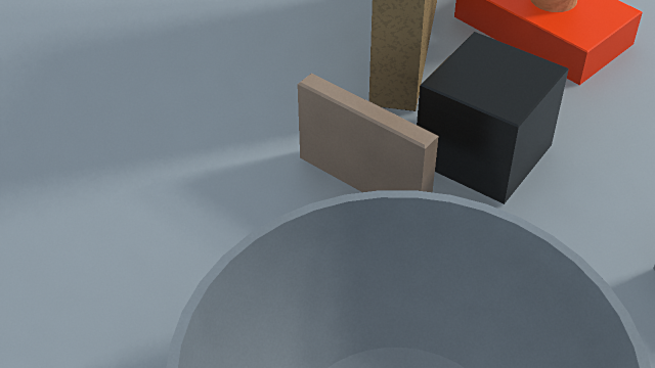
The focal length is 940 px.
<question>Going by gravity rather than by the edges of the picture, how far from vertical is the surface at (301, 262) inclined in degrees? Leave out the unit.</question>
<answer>23</answer>
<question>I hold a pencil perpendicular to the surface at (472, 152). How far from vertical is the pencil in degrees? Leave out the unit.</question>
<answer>90</answer>
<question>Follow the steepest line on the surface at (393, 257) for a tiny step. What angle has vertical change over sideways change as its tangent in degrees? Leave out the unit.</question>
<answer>59</answer>
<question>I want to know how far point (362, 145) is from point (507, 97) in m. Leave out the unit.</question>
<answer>0.053</answer>
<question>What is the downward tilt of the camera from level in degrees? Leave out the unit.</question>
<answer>45</answer>
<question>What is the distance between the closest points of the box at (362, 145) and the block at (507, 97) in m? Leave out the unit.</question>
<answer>0.017</answer>
